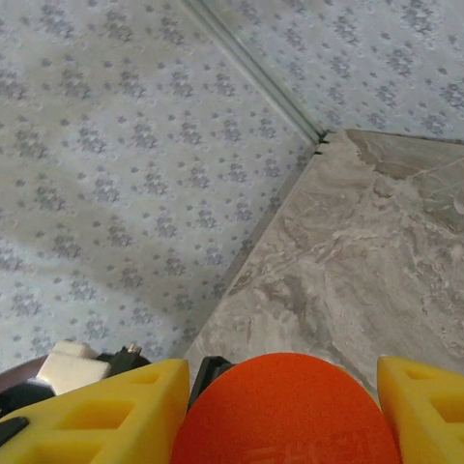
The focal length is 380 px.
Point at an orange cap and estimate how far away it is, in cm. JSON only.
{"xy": [281, 408], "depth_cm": 8.1}
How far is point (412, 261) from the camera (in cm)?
54.3
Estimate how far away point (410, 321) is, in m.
0.502
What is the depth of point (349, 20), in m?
0.501
